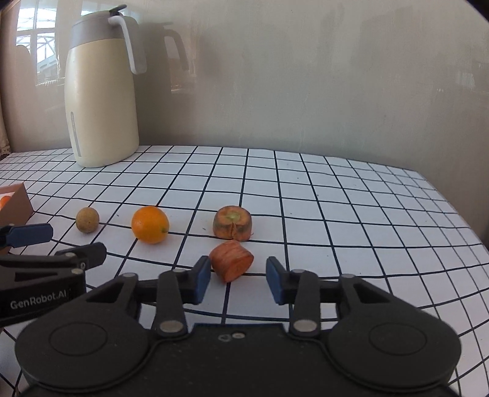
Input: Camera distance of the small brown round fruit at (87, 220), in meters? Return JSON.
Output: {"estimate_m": 0.19}
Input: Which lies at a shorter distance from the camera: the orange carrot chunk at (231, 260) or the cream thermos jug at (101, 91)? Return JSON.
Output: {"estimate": "orange carrot chunk"}
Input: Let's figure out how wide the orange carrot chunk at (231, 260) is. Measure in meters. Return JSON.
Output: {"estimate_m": 0.03}
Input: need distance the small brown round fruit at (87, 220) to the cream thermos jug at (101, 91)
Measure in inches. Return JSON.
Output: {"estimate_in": 8}
